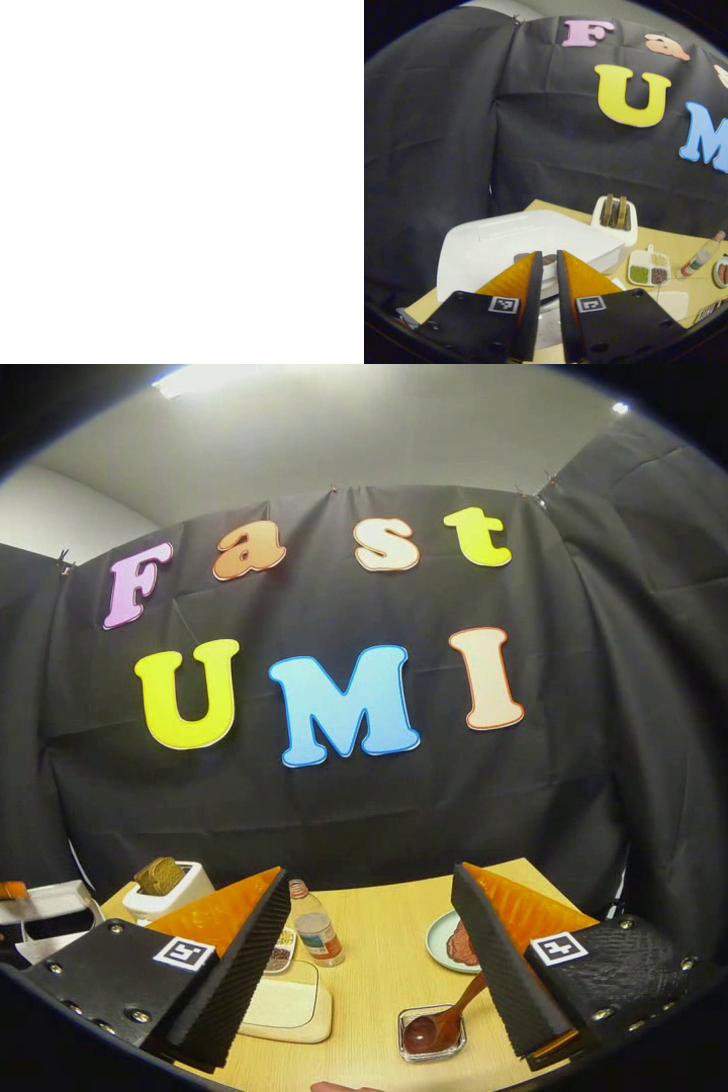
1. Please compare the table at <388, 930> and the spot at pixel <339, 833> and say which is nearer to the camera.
the table at <388, 930>
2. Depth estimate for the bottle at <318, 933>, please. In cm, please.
roughly 40.8 centimetres
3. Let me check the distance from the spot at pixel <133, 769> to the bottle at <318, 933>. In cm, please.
roughly 70.0 centimetres
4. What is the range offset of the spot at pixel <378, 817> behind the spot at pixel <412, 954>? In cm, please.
roughly 34.0 centimetres
